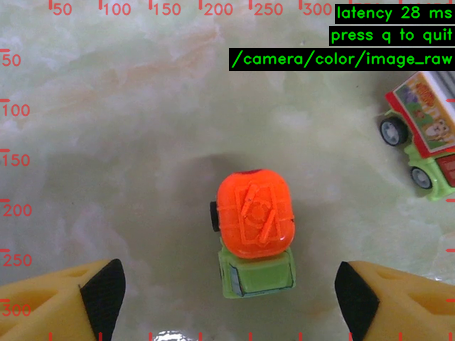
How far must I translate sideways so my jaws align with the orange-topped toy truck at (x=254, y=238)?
About 0.8 centimeters to the right, I think.
